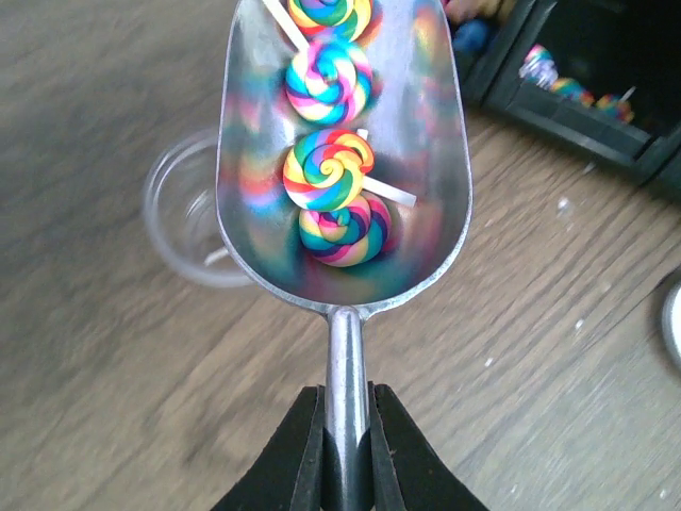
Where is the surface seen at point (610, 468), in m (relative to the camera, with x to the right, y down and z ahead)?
(0.162, 0.128, 0.251)

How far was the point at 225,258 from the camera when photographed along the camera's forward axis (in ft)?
0.86

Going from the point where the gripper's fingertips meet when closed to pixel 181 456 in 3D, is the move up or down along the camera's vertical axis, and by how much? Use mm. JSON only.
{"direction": "down", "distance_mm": 75}

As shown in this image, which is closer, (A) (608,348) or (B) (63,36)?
(A) (608,348)

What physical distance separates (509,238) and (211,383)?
0.21 meters

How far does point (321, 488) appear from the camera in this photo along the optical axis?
0.221ft

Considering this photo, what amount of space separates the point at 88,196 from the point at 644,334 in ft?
1.23

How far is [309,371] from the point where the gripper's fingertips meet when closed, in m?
0.16

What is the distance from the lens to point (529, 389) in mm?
259

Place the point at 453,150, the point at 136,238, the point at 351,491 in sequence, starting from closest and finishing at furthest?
1. the point at 351,491
2. the point at 453,150
3. the point at 136,238

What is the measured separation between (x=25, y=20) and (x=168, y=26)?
9.7 centimetres

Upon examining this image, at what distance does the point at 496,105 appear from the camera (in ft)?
0.89

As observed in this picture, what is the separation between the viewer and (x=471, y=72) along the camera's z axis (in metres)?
0.27

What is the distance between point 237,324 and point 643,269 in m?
0.28

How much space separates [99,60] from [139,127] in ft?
0.20

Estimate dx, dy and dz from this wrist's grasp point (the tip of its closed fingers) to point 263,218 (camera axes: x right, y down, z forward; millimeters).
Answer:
(-20, -44, 5)

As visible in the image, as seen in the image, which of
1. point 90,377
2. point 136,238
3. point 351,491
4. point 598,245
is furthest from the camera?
point 598,245

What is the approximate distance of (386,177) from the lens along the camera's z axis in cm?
11.1

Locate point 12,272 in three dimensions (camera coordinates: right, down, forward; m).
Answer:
(-0.199, 0.008, 0.247)

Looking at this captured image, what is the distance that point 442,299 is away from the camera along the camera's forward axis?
268 millimetres

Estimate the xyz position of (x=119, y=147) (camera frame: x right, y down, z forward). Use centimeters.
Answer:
(-14.9, -7.4, 27.4)

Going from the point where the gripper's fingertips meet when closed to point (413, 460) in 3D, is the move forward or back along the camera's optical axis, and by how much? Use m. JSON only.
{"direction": "back", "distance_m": 0.034}

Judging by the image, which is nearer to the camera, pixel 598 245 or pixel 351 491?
pixel 351 491

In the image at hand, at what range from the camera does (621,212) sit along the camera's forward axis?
29.8cm

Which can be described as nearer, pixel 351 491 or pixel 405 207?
pixel 351 491

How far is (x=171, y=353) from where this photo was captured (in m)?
0.24
